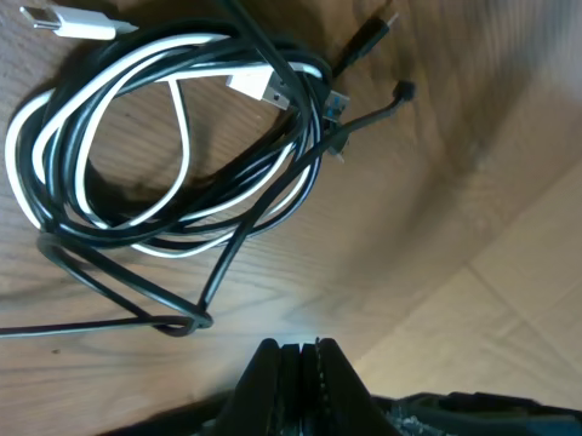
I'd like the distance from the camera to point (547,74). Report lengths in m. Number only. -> 0.377
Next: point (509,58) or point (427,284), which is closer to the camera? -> point (509,58)
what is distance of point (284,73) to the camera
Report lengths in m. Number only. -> 0.144
